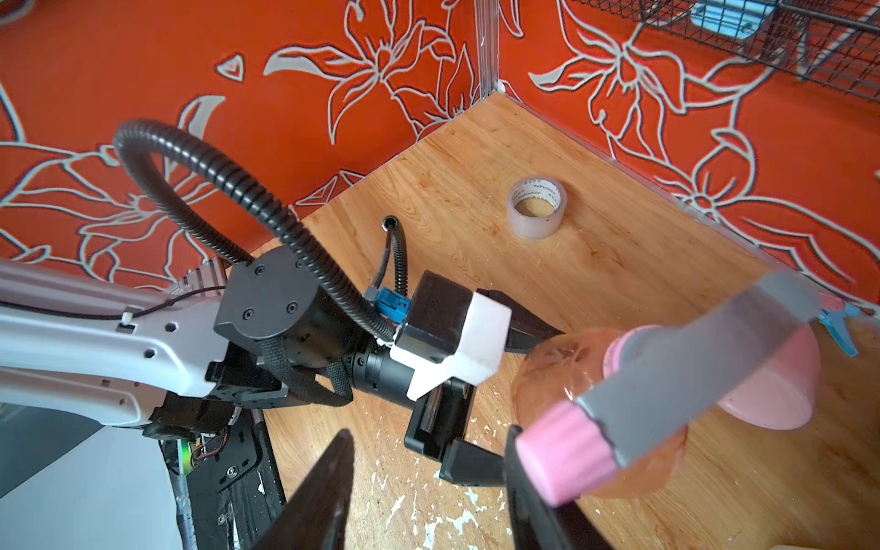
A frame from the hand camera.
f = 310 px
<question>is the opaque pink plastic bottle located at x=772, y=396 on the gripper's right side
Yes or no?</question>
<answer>yes</answer>
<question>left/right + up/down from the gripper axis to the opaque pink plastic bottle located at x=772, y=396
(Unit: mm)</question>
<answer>The sideways and vertical offset from the gripper's axis to the opaque pink plastic bottle located at x=772, y=396 is 334 mm right and 152 mm down.</answer>
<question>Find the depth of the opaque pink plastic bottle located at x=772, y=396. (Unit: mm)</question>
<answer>The camera sees the opaque pink plastic bottle located at x=772, y=396 at a depth of 302 mm.</answer>
